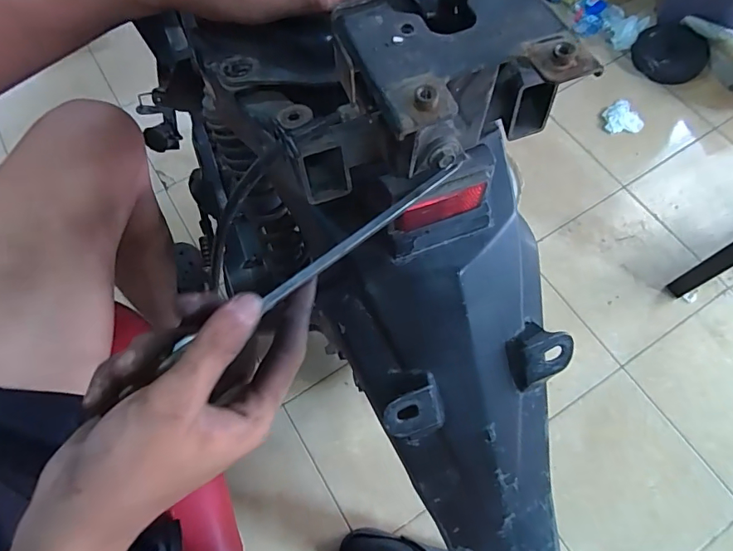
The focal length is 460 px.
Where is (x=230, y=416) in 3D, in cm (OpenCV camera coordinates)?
(-6.7, 7.0, 22.8)

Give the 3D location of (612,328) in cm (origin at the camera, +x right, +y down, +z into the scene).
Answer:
(51.4, 11.0, 96.3)

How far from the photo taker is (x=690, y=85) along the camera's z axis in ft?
4.09

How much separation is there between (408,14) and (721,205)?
1.19 metres

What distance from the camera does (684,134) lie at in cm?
116.6

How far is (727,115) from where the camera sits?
3.951ft

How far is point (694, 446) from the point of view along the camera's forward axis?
877mm

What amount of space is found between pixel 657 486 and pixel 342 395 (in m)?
0.61

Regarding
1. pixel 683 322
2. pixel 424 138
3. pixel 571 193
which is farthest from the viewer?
pixel 571 193

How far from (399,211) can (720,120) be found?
1354mm

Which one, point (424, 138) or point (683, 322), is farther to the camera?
point (683, 322)

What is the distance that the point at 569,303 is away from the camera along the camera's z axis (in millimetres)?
973

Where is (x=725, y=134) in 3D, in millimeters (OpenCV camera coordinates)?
(927, -365, 1189)

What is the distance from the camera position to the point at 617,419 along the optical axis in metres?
0.90

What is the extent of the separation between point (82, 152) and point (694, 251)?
3.801 feet

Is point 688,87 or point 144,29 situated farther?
point 688,87

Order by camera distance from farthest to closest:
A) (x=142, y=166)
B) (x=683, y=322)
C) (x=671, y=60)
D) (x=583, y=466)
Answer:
1. (x=671, y=60)
2. (x=683, y=322)
3. (x=583, y=466)
4. (x=142, y=166)

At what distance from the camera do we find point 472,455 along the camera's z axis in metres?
0.36

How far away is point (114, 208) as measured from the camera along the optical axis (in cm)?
51.1

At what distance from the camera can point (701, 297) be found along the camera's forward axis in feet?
3.25

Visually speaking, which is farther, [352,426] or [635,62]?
[635,62]

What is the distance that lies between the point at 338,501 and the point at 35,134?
0.73m

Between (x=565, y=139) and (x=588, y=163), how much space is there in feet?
0.27
